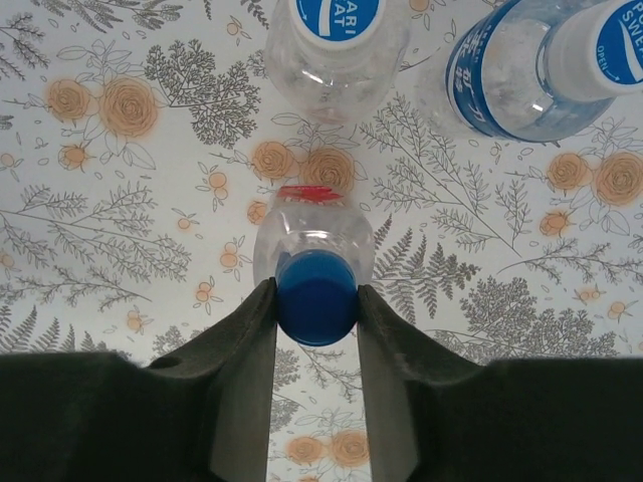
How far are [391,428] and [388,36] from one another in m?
0.259

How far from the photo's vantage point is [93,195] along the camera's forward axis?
290mm

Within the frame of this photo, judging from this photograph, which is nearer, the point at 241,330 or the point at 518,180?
the point at 241,330

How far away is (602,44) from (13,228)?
36.9 cm

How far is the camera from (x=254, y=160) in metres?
0.285

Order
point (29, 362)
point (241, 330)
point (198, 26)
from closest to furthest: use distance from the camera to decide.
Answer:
1. point (29, 362)
2. point (241, 330)
3. point (198, 26)

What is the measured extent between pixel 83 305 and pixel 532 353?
0.366 meters

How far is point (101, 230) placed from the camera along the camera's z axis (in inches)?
11.67

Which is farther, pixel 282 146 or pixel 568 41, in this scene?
pixel 282 146

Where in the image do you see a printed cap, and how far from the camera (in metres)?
[342,15], 0.142 metres

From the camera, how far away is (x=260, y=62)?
0.269 metres

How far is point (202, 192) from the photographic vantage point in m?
0.290

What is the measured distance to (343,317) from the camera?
13.3cm

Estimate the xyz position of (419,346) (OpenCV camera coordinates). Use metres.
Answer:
(0.021, 0.023, 0.085)

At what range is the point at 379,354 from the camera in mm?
92

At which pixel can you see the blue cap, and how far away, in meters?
(316, 296), 0.132 meters

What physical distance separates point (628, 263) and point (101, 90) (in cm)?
41.2

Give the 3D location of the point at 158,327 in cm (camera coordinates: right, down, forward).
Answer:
(-13.3, 7.1, 31.6)

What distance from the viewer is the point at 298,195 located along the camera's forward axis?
0.877 feet
